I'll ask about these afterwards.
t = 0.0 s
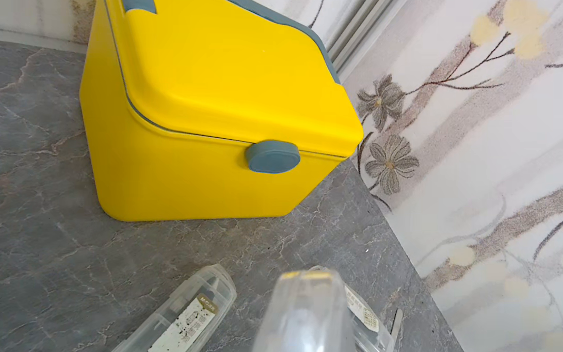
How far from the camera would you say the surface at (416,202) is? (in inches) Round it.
Roughly 23 inches.
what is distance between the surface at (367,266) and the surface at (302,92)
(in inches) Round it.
Roughly 10 inches.
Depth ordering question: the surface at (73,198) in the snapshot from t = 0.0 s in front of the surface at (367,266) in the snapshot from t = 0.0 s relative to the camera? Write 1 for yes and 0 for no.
1
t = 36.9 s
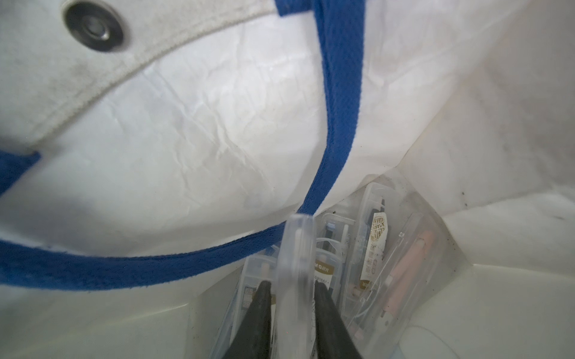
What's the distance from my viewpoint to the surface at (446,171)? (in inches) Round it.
Roughly 5 inches.
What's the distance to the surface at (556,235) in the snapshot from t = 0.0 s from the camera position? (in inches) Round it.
Roughly 17 inches.
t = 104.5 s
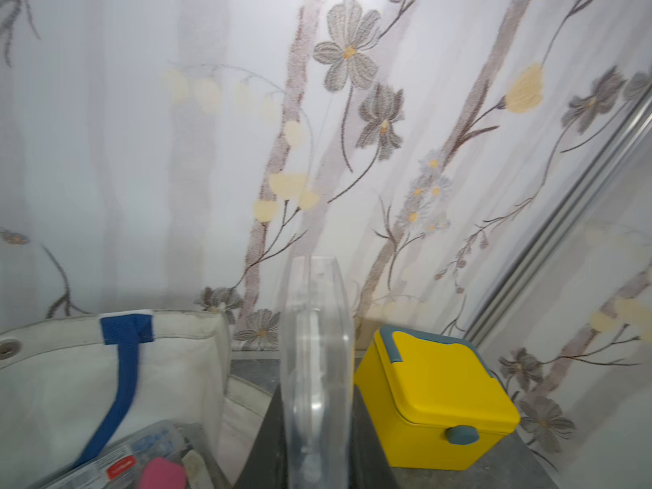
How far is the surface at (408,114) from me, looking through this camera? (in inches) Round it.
Roughly 17 inches.
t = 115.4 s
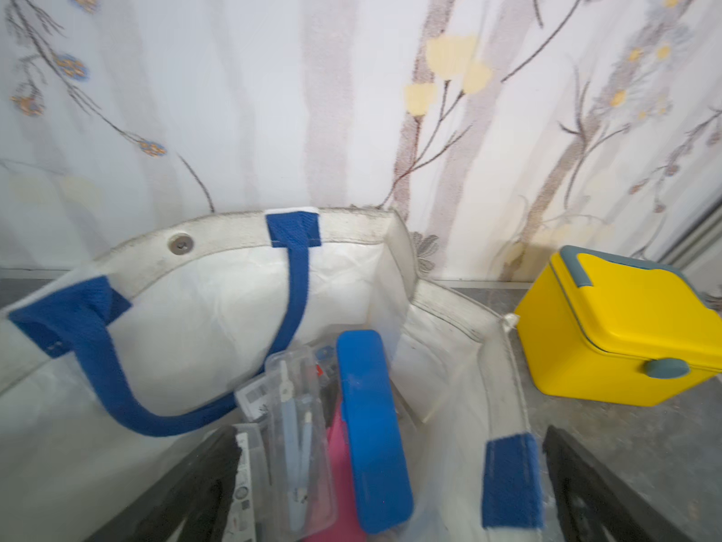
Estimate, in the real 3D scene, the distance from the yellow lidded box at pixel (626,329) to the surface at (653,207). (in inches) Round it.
Roughly 14 inches.
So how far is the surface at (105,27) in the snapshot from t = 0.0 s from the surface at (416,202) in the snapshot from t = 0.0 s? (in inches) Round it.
Roughly 19 inches.
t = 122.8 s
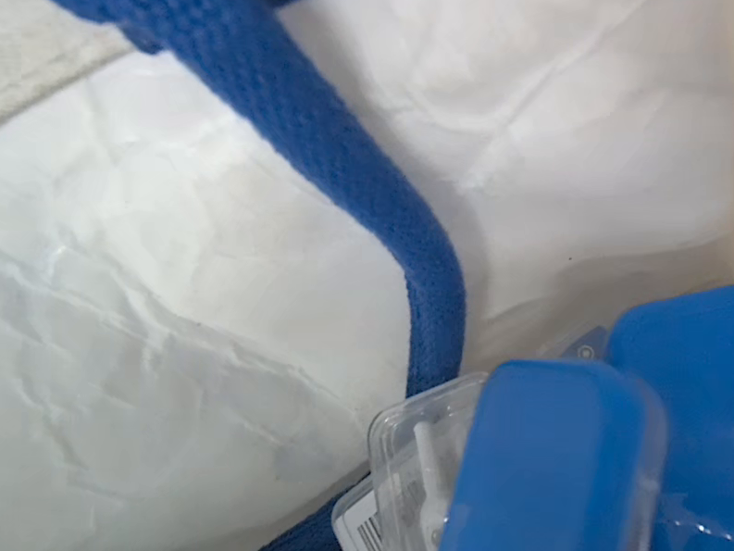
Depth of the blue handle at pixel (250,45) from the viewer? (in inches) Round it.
Roughly 4 inches.
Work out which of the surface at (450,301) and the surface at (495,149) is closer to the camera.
The surface at (495,149).
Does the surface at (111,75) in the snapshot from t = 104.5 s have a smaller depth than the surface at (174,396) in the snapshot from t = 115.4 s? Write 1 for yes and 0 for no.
0
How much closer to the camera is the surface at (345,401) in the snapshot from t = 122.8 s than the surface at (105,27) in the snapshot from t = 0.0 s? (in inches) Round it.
4 inches.
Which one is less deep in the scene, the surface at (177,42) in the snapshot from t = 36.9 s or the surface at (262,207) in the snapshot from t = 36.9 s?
The surface at (177,42) in the snapshot from t = 36.9 s.
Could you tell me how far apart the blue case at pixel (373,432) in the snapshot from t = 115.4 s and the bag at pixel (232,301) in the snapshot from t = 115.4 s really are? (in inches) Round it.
Roughly 6 inches.
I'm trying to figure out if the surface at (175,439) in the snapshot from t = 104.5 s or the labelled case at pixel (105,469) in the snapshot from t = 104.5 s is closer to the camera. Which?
The labelled case at pixel (105,469) in the snapshot from t = 104.5 s.
